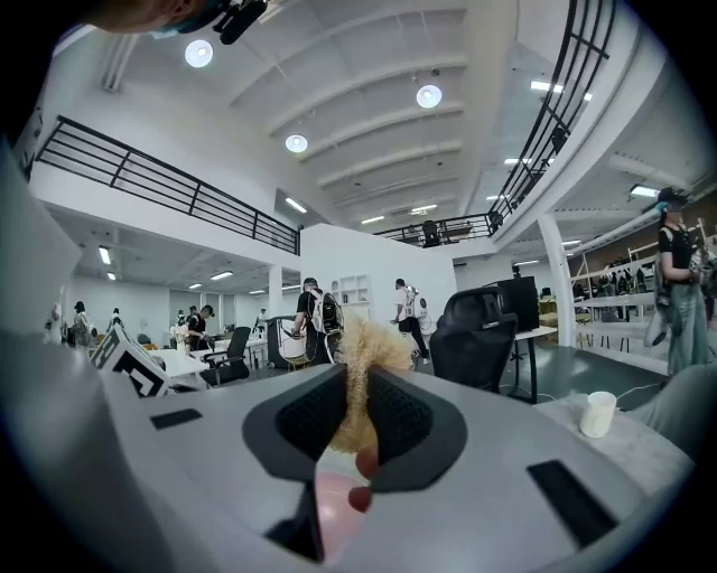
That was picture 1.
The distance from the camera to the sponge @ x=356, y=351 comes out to 0.3 ft.
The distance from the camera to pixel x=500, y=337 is 2.1 ft.
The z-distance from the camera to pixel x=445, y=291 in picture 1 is 10.9 ft.
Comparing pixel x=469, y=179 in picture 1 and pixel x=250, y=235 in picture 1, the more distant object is pixel x=469, y=179 in picture 1.
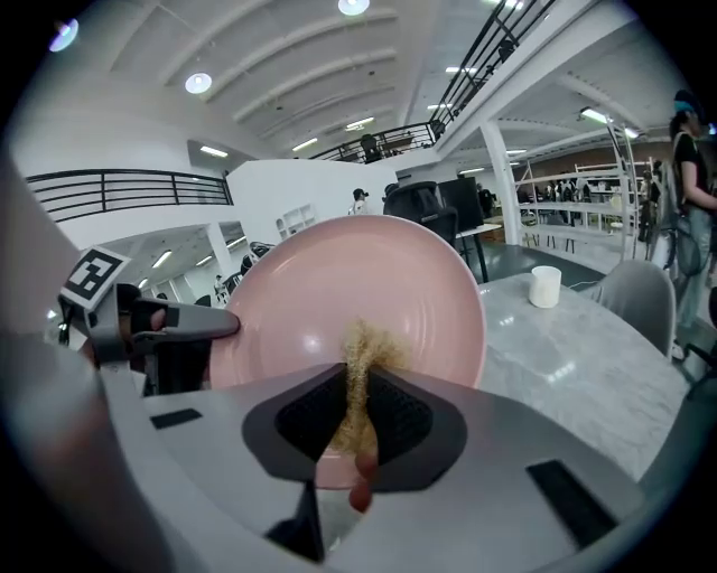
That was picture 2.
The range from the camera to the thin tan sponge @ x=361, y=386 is 0.3 ft.
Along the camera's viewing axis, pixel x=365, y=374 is 0.3 ft out.
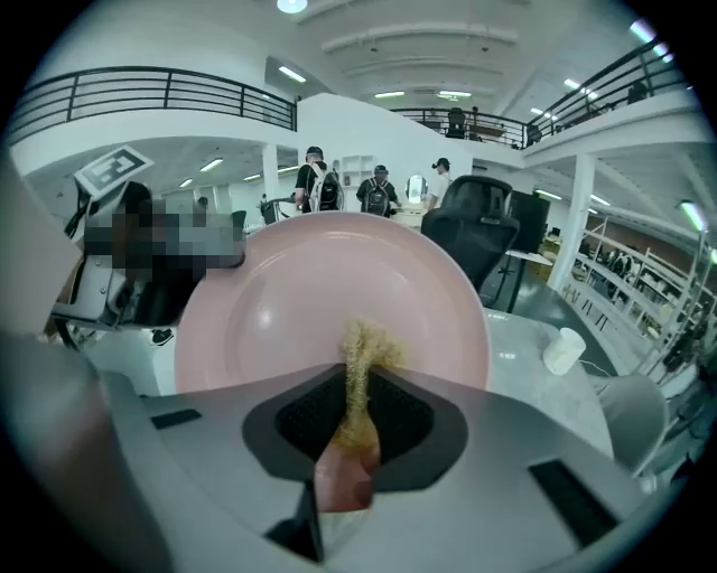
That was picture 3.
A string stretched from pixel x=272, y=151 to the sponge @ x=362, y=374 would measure 14.0 ft.
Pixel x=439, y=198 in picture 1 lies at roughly 18.4 ft from the camera.
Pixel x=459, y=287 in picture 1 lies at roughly 14.9 ft from the camera.
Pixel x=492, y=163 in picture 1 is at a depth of 11.0 ft.
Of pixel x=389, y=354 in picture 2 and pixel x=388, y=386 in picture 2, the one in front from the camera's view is pixel x=388, y=386 in picture 2.
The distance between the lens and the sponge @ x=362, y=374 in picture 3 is 0.3 ft.
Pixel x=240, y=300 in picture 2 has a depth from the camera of 0.6 ft.
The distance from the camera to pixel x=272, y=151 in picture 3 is 9.1 ft.
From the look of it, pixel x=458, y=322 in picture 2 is 0.4 ft from the camera.
